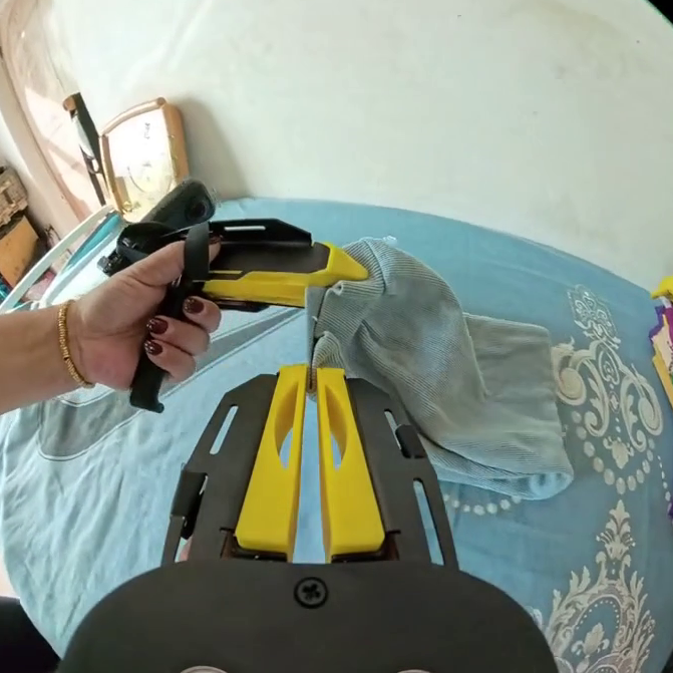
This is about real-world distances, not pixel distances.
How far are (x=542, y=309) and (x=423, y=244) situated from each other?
22.7 centimetres

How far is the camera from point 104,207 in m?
0.76

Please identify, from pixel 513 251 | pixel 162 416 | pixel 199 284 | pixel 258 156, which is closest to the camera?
pixel 199 284

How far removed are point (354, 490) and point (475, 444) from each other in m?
0.21

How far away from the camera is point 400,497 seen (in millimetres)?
65

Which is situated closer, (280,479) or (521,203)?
(280,479)

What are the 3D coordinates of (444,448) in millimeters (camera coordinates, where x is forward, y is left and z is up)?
(231, -99, -97)

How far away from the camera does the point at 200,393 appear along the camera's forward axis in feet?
1.07

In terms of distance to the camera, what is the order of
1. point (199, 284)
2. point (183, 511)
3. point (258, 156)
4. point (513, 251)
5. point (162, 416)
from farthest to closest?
1. point (258, 156)
2. point (513, 251)
3. point (162, 416)
4. point (199, 284)
5. point (183, 511)

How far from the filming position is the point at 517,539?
0.20 metres

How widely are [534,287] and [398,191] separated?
34.3cm

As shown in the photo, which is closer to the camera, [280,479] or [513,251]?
[280,479]

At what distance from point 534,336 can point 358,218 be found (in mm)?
403

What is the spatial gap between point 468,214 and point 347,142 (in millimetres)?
295

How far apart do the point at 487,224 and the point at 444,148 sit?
17.7cm

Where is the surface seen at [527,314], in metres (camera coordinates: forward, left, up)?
(0.373, -0.285, 0.041)

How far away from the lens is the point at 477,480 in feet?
0.77

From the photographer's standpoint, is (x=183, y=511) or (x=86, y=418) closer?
(x=183, y=511)

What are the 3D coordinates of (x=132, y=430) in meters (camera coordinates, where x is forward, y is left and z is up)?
(0.295, 0.268, -0.117)

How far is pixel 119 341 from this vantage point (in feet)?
0.49

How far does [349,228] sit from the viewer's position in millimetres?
541

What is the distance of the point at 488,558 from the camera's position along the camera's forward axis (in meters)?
0.19

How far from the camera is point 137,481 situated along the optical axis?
0.822 ft
